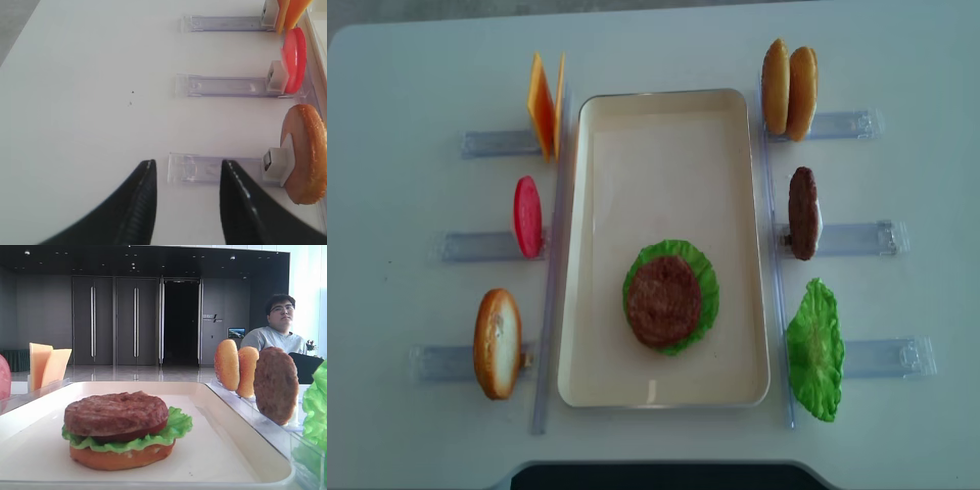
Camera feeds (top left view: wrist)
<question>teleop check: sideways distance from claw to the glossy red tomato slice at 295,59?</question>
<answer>5.1 inches to the right.</answer>
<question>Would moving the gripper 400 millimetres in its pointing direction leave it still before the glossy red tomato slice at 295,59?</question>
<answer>no</answer>
